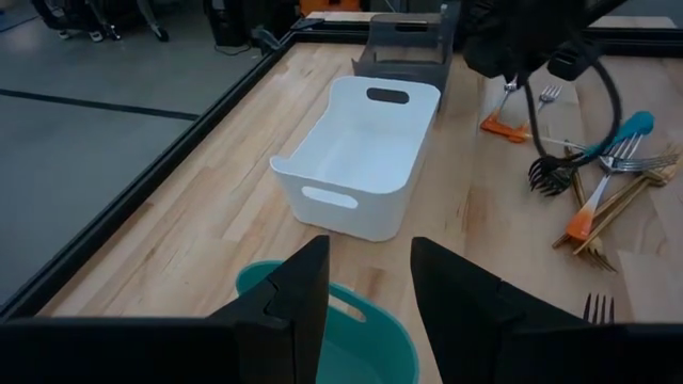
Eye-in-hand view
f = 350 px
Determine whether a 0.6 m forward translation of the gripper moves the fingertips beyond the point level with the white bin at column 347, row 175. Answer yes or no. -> Yes.
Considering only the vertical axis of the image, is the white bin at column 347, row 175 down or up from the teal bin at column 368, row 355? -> Up.
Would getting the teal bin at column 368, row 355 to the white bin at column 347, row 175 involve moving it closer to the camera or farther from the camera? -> Farther.
